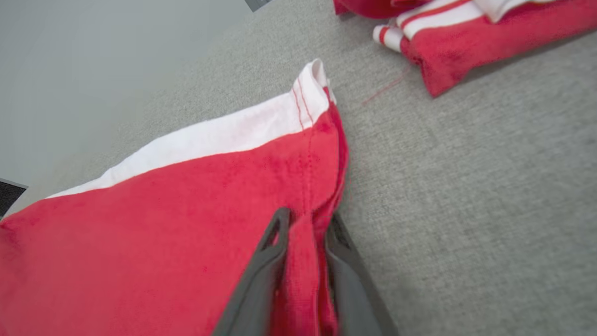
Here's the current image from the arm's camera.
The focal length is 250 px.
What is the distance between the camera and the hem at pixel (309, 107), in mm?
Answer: 116 mm
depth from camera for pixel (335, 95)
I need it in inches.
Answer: 5.3 in
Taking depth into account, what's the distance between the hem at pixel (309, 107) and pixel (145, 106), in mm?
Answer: 226 mm
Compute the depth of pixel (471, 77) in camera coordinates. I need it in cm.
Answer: 10.4 cm
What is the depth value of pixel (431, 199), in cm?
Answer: 8.9 cm
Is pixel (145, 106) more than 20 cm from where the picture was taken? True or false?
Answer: true
